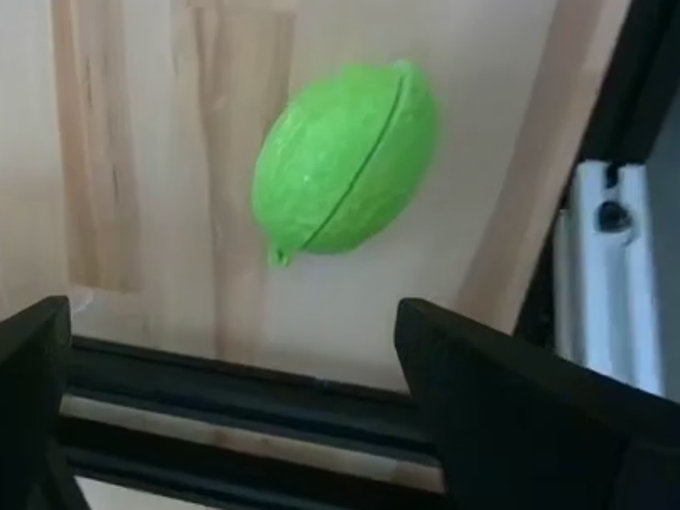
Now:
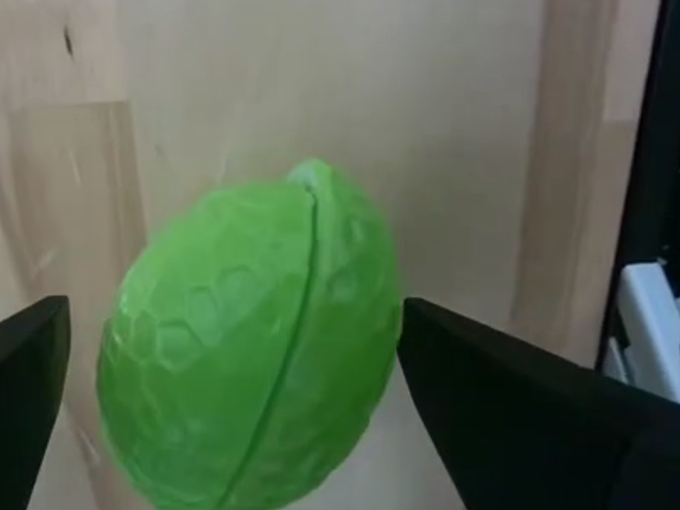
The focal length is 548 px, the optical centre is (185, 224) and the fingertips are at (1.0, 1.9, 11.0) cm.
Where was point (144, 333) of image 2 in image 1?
[294, 129]
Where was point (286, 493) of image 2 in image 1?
[357, 231]
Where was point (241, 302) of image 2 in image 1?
[353, 118]
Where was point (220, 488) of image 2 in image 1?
[324, 215]
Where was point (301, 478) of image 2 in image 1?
[366, 220]
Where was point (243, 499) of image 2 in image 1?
[334, 227]
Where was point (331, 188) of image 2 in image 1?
[411, 72]
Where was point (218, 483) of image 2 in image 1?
[324, 212]
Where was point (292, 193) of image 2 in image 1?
[388, 73]
